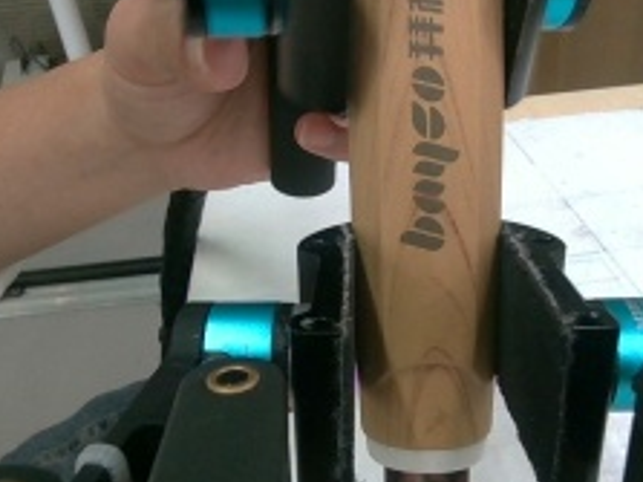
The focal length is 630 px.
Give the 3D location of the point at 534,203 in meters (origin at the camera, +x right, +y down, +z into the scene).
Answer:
(0.144, -0.025, 0.414)

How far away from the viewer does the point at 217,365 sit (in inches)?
2.88

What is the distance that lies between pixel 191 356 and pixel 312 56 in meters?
0.045

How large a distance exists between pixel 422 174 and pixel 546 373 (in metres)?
0.030

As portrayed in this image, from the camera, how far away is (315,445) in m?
0.078

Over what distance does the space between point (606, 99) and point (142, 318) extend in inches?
43.68

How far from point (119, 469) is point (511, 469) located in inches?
8.50

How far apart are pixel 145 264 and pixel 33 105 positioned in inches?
53.38

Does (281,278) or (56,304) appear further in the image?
(56,304)

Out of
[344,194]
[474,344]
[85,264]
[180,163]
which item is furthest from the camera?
[85,264]

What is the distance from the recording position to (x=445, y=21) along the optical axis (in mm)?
79

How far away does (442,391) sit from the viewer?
0.092 metres

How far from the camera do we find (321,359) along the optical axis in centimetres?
7.6

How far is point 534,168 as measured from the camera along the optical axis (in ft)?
1.498

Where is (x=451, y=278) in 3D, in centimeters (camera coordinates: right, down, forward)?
(1.9, 0.5, 8.9)

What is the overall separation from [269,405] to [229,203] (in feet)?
1.309

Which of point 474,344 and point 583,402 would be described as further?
point 474,344

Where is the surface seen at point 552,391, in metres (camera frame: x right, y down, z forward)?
(0.028, 0.018, 0.075)

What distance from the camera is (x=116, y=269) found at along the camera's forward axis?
1.569m

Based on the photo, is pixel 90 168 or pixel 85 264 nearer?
pixel 90 168

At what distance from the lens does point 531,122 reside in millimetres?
525

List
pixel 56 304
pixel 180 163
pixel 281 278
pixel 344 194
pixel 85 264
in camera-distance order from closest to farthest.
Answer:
1. pixel 180 163
2. pixel 281 278
3. pixel 344 194
4. pixel 56 304
5. pixel 85 264

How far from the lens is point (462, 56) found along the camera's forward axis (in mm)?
79
